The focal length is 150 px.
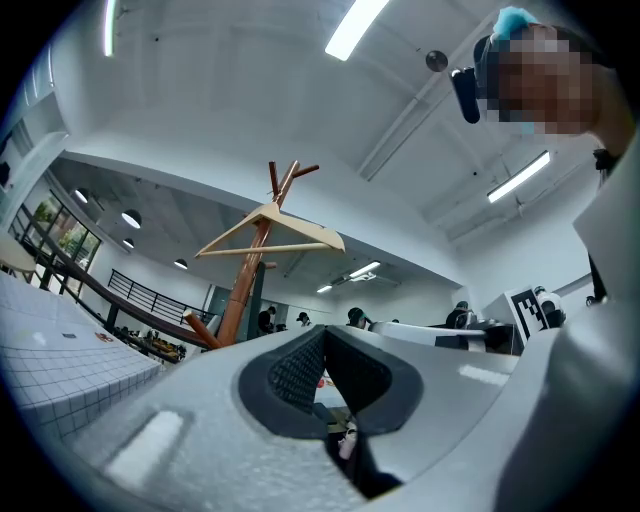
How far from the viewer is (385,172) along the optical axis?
82.31 inches

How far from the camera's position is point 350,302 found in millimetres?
5397

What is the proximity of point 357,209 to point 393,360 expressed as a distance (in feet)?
6.203

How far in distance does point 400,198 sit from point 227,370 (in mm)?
2927

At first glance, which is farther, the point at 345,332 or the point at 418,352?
the point at 345,332

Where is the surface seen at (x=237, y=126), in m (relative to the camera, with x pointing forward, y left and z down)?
(1.596, 1.178, -1.803)

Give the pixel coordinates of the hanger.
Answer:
(272,231)

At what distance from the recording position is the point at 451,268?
230.5cm

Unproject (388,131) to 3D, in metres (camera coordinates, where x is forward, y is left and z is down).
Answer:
(1.569, -0.892, -1.612)

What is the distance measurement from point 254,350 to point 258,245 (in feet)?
0.870

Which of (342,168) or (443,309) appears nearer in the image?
(342,168)

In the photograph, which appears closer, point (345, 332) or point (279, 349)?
point (279, 349)

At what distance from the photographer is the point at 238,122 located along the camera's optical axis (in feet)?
5.354

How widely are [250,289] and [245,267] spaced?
0.044m

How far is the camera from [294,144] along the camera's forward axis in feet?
6.075

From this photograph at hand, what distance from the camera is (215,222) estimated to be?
146.08 inches

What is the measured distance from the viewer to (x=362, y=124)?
1.632 metres

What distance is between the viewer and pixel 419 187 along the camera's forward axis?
2167 mm
